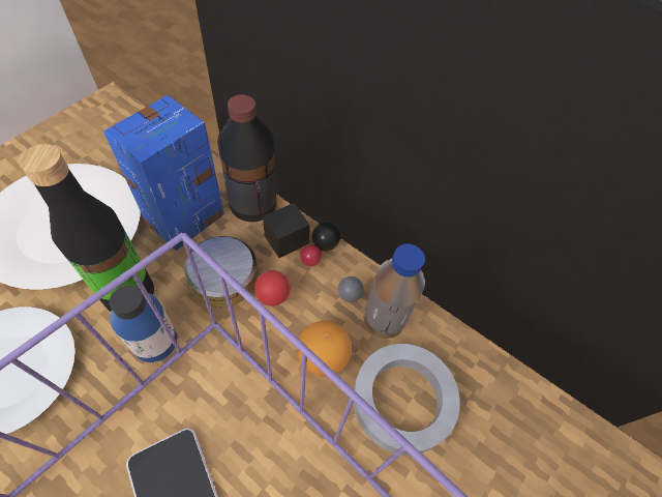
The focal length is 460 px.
At what distance from the camera does the ball at pixel (326, 236) appear?
Answer: I'd say 22.7 inches.
At what distance from the camera does the point at (355, 383) appear?
Answer: I'd say 19.5 inches.
At what distance from the camera does the block at pixel (287, 230) appear?
Answer: I'd say 22.2 inches.
At what distance from the camera does the point at (566, 94) appear?
Answer: I'd say 20.1 inches.
